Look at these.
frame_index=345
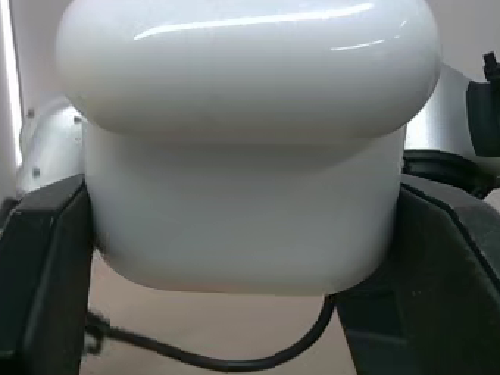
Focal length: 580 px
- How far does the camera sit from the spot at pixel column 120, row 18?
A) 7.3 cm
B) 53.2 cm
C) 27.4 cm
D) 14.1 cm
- A) 7.3 cm
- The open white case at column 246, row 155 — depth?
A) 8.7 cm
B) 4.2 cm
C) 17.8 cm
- A) 8.7 cm
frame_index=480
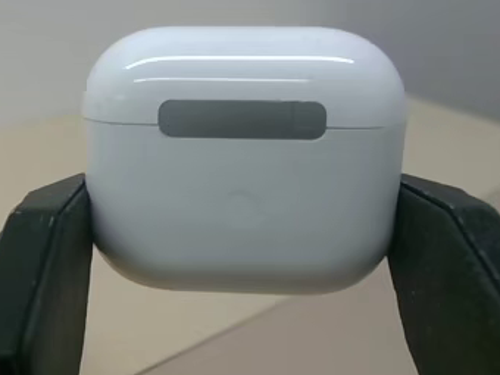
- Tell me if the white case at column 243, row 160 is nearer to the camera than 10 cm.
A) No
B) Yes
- B) Yes
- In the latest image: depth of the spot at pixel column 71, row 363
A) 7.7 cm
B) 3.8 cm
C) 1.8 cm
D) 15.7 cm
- A) 7.7 cm
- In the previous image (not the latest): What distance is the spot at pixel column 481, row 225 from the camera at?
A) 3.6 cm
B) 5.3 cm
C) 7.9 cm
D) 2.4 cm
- C) 7.9 cm
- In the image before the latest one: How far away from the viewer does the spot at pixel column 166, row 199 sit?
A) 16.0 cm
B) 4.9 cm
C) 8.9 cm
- C) 8.9 cm
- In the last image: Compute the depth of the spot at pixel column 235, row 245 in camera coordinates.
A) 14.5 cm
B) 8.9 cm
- B) 8.9 cm
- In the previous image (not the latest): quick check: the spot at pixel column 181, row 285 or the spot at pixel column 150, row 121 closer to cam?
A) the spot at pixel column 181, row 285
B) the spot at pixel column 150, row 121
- B) the spot at pixel column 150, row 121
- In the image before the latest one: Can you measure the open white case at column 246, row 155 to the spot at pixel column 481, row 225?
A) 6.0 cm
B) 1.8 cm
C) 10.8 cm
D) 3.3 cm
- D) 3.3 cm
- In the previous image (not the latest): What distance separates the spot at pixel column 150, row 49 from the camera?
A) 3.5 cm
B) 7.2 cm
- B) 7.2 cm
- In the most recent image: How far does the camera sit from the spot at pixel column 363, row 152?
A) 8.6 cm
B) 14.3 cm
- A) 8.6 cm
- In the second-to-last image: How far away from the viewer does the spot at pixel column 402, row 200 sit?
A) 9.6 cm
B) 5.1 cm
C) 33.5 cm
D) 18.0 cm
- A) 9.6 cm
